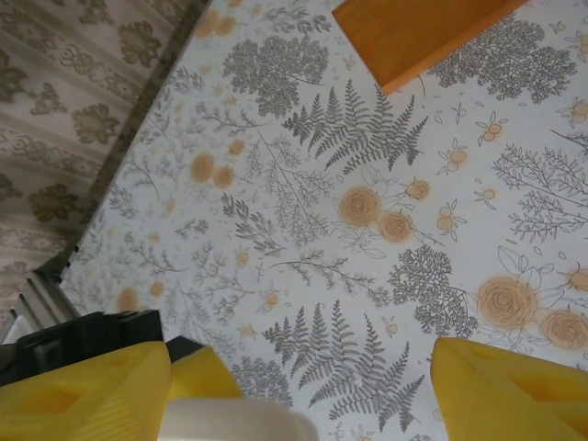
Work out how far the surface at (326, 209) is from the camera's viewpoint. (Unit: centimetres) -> Somewhere near 36.7 centimetres.
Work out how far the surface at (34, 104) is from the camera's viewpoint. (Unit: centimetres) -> Somewhere near 48.3 centimetres.
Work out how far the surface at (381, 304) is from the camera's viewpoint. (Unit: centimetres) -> Somewhere near 32.3 centimetres.
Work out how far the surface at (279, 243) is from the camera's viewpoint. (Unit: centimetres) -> Somewhere near 38.3 centimetres.
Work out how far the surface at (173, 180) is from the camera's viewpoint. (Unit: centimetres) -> Somewhere near 47.7 centimetres.
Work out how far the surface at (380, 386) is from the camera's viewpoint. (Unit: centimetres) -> Somewhere near 30.9 centimetres.
